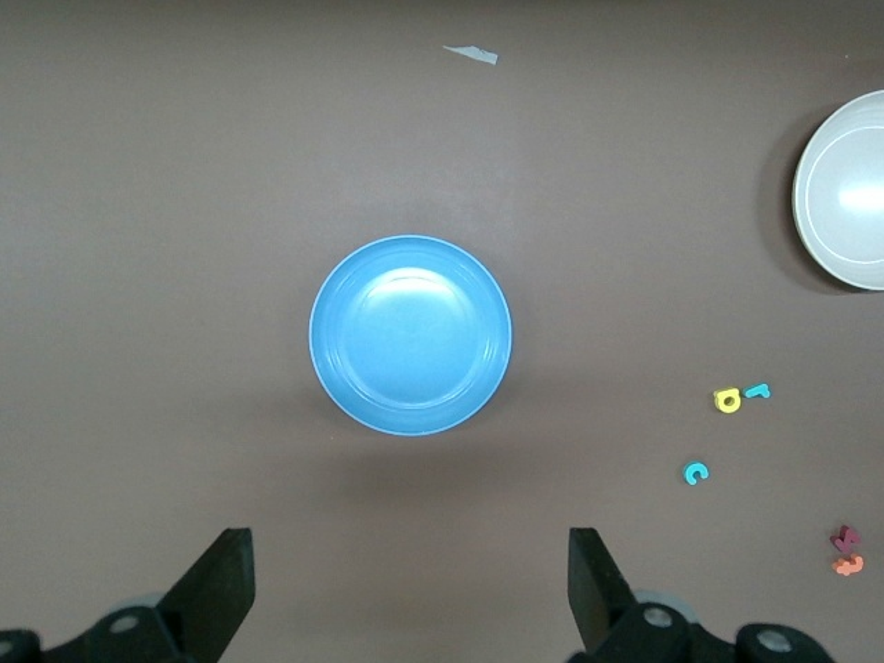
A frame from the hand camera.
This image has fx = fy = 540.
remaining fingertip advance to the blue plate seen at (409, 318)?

Estimated 15.1 in.

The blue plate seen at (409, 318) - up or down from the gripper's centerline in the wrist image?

Up, toward the blue plate seen at (409, 318).

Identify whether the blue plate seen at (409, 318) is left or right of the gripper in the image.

Left!

